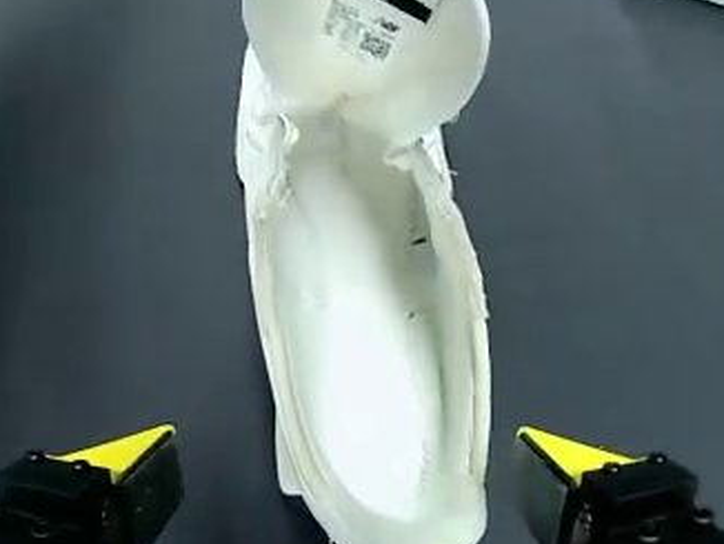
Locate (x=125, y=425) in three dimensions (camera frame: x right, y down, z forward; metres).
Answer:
(-0.127, 0.083, 0.219)

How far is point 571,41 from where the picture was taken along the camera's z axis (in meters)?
0.301

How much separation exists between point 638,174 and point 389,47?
242 mm

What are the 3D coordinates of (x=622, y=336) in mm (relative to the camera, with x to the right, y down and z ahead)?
(159, 39, 250)

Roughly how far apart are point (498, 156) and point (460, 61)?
0.168 m

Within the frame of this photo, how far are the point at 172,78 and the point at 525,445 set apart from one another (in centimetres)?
28.7

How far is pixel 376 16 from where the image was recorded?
114mm

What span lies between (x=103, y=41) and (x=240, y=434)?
0.946 feet

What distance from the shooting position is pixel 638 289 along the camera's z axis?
25.8 centimetres

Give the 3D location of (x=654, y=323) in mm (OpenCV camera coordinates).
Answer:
(186, 33, 254)

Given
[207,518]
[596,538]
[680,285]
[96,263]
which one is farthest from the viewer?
[680,285]

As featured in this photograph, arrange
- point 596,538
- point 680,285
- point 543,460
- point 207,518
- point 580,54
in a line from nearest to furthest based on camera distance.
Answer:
point 596,538 < point 543,460 < point 207,518 < point 680,285 < point 580,54

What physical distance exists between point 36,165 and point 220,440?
0.214m

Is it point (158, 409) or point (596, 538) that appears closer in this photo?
point (596, 538)

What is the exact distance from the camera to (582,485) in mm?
74

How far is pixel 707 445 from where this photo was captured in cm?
23.8

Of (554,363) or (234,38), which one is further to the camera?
(234,38)

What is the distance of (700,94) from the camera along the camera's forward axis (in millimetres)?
305

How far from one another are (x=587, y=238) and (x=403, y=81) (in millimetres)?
188

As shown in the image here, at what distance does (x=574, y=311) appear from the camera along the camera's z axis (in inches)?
9.89

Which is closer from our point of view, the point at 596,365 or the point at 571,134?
the point at 596,365

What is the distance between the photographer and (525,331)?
24.7cm

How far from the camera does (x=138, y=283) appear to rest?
23.7 centimetres
